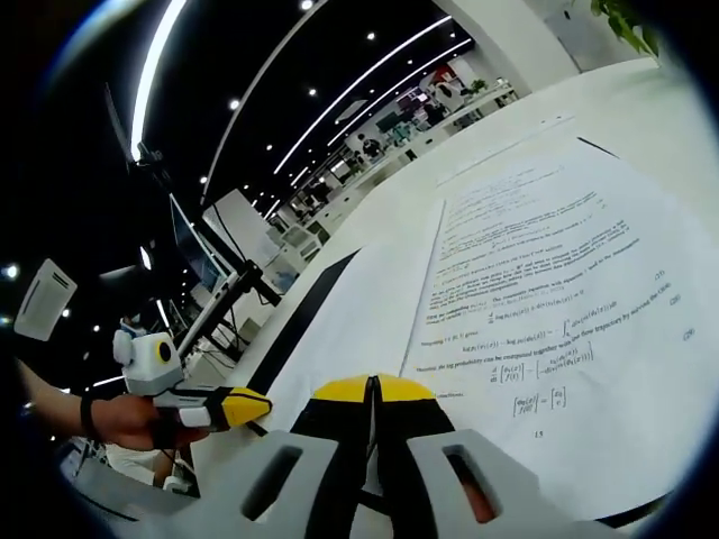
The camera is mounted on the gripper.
- Measure the spot at (407, 250) to the printed page @ (539, 282), straight line. (Unit: centimetres) Leave out the unit.
= 16.3
- Am I right that the printed page @ (539, 282) is closer to the camera than the spot at (256, 257), or not? Yes or no?
= Yes.
- Which would the camera see as farther away: the spot at (513, 313) or the spot at (402, 129)?
= spot at (402, 129)
- Looking at this photo, is the spot at (491, 263) farther from the camera than the spot at (407, 250)? Yes or no?
= No.
- How far is the spot at (512, 113) from me, looking through this camera, in centimetres? Leave out the unit.
= 46.3
- The spot at (538, 276) closer than 4 cm to the lens? Yes or no?
= No.
